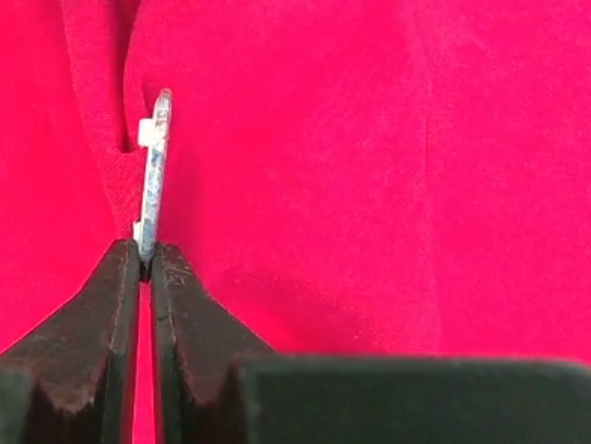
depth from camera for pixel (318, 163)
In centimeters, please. 21.6 cm
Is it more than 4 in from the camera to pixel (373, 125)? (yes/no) yes
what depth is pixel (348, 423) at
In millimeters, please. 34 mm
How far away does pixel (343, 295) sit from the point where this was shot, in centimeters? 22.7 cm
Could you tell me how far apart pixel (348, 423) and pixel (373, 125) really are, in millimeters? 193 mm
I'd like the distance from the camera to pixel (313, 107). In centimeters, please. 21.4 cm
